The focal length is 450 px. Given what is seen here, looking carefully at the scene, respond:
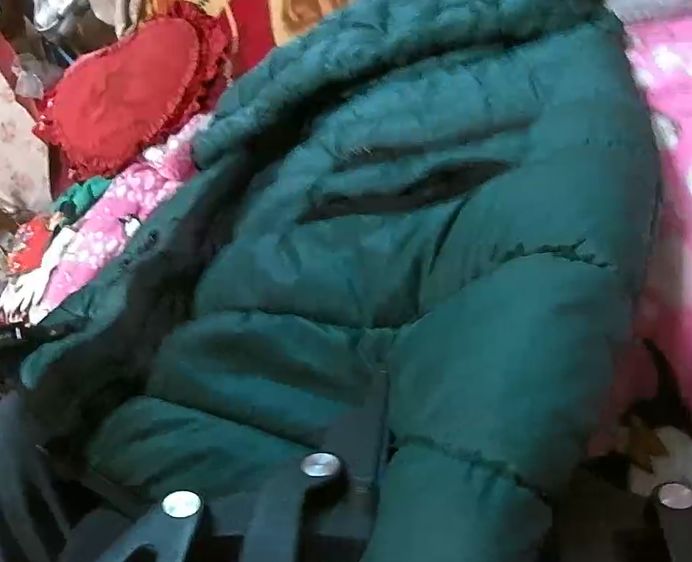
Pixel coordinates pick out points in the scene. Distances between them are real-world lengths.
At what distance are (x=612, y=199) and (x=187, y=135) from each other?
0.765m

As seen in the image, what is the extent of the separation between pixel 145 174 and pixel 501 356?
80.1 cm

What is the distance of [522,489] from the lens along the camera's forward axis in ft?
0.231

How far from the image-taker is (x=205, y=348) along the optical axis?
0.539ft

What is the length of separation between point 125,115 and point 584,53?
0.830 metres

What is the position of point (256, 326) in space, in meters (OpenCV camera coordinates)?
(-0.032, 0.016, 0.159)

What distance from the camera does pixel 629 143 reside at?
128mm

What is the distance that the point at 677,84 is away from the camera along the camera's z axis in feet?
0.524

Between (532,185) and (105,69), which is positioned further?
(105,69)

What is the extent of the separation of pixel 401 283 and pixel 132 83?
867 mm

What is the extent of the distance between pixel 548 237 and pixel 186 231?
0.239 metres

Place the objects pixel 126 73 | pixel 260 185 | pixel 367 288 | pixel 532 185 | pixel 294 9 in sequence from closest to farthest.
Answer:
pixel 532 185, pixel 367 288, pixel 260 185, pixel 294 9, pixel 126 73

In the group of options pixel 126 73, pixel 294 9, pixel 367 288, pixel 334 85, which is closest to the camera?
pixel 367 288

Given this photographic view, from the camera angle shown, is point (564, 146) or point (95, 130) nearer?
point (564, 146)

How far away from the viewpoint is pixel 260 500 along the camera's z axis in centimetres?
7.8

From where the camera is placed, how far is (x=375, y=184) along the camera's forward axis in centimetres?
19.8

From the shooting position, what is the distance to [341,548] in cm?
7.4

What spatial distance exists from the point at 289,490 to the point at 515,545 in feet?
0.138

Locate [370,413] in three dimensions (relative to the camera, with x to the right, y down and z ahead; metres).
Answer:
(0.005, 0.032, 0.105)

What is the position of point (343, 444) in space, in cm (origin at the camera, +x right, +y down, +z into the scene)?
(-0.1, 3.6, 9.6)

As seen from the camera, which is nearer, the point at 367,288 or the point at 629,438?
the point at 629,438

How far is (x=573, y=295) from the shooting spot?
0.302 feet

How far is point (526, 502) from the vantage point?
0.226ft
